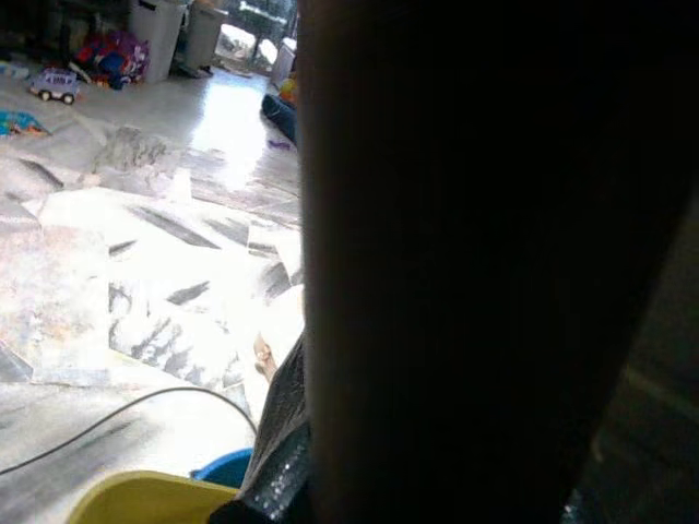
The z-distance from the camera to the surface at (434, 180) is 65 millimeters.
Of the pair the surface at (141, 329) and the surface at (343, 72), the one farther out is the surface at (141, 329).
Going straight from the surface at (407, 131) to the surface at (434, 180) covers 8 millimeters.
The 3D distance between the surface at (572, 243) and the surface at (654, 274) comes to 13 millimeters.
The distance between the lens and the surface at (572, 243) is 62 millimeters.
